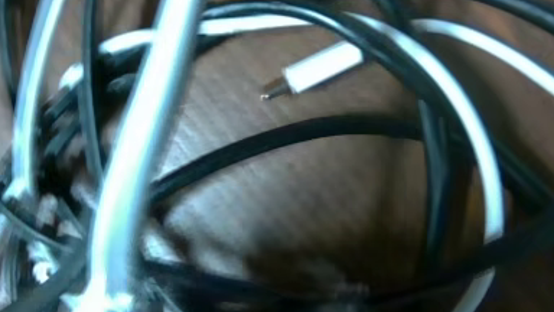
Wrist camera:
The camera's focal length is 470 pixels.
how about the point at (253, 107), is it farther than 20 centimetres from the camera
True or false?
False

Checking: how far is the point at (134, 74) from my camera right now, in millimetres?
In camera coordinates, the point at (134, 74) has a depth of 119 millimetres.

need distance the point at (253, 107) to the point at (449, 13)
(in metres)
Straight-line distance, the point at (253, 107) to the point at (449, 13): 0.051 metres.

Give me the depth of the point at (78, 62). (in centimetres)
The camera is separated from the point at (78, 62) by 12.6 centimetres.

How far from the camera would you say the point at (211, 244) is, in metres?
From the viewpoint of this photo, the point at (211, 244) is 0.122 metres away.

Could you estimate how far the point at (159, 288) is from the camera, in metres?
The point at (159, 288) sits 0.117 metres from the camera.

